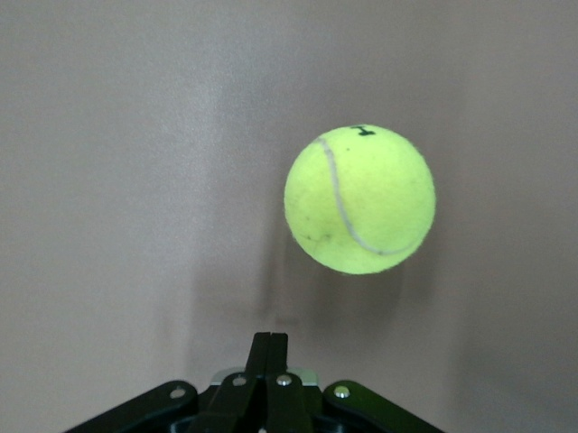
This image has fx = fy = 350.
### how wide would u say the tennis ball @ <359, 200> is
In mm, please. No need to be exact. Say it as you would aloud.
Fifty-one millimetres

